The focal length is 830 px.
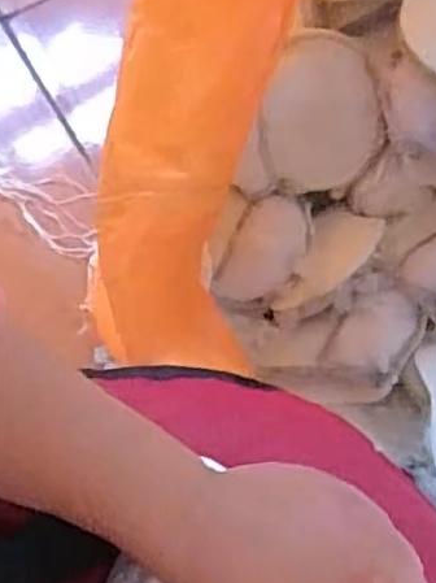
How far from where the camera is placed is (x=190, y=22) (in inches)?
22.75

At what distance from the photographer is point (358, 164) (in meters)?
0.784

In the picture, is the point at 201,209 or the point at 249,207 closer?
the point at 201,209

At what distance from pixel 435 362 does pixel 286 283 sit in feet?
0.521

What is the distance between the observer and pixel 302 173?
32.07 inches

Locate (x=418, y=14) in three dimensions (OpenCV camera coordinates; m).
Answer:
(0.164, -0.224, 0.688)

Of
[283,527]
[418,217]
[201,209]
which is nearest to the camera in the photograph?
[283,527]

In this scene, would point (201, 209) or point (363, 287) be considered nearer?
point (201, 209)

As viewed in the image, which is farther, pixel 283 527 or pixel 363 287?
pixel 363 287

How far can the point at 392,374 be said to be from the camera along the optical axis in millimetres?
752

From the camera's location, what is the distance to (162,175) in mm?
589

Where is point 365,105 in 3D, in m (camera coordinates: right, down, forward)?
(0.132, -0.165, 0.748)

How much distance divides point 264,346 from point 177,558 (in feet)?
1.579

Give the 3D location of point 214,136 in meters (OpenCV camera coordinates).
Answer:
(-0.002, -0.109, 0.595)

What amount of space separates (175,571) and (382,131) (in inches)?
20.42

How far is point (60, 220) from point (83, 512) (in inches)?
25.11

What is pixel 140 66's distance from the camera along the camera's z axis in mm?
586

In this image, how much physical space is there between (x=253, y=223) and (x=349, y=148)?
114mm

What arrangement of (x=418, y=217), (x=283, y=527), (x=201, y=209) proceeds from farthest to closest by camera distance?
(x=418, y=217) > (x=201, y=209) > (x=283, y=527)

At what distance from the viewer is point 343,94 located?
75.2cm

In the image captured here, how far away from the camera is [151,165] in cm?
58.9

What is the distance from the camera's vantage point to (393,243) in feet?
2.496

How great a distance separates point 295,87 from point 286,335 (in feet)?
0.759
